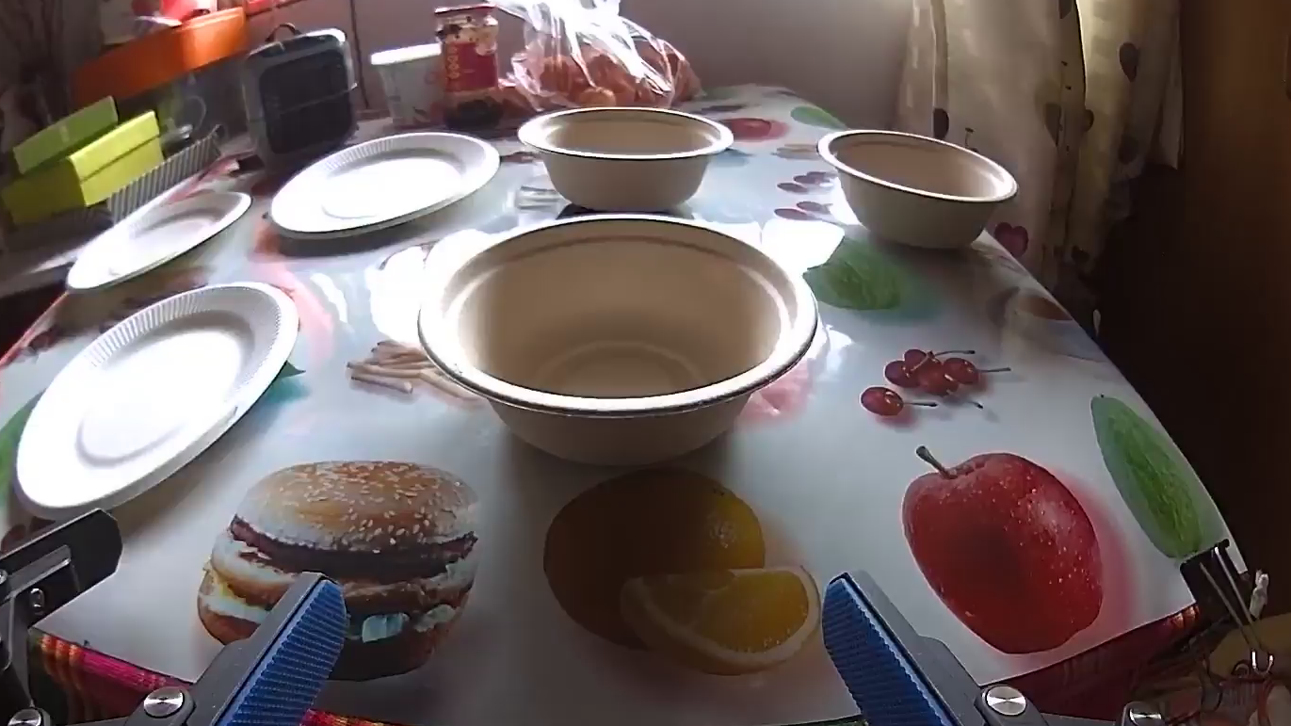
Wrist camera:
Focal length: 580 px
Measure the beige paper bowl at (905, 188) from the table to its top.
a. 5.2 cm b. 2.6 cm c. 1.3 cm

a

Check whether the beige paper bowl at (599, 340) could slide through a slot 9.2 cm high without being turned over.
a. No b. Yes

b

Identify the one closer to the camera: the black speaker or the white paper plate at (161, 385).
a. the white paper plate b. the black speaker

a

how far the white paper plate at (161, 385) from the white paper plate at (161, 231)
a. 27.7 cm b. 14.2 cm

a

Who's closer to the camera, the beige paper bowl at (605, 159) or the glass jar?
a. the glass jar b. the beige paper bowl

b

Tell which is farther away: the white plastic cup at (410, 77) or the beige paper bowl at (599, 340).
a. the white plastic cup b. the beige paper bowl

a

